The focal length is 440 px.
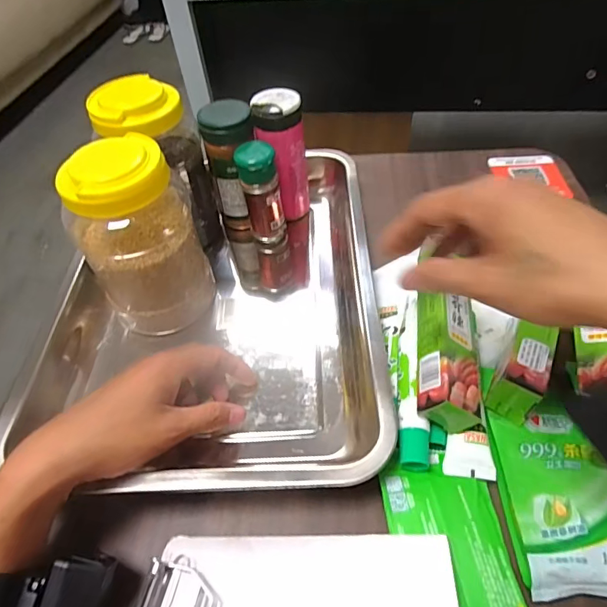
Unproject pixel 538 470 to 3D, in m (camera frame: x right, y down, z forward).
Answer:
(0.164, 0.116, 0.308)

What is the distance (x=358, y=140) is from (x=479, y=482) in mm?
1196

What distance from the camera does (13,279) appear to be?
5.009 ft

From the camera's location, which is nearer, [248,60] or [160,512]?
[160,512]

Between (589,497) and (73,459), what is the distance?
0.327 m

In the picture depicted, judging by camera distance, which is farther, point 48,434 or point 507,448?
point 507,448

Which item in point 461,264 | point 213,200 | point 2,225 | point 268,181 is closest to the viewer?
point 461,264

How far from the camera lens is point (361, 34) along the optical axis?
113.3cm

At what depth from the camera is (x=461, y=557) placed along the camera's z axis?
27.9 cm

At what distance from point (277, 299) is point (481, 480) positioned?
1.154 feet

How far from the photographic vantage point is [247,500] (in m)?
0.326

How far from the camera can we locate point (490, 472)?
0.315 metres

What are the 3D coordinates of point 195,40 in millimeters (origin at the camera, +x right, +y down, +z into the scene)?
(-226, -552, 930)

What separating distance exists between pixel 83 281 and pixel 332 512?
31.5 cm

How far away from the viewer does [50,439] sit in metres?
0.260

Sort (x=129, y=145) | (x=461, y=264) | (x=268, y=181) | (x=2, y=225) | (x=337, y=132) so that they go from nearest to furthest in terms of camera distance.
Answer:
(x=461, y=264) → (x=129, y=145) → (x=268, y=181) → (x=337, y=132) → (x=2, y=225)

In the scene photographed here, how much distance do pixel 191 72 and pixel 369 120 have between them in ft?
1.819

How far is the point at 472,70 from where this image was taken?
3.736 ft

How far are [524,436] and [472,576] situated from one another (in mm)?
105

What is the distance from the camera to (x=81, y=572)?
257 mm

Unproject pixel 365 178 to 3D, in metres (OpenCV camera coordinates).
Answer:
(0.079, -0.161, 0.569)

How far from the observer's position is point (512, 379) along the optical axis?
0.311 m

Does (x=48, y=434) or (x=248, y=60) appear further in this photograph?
(x=248, y=60)
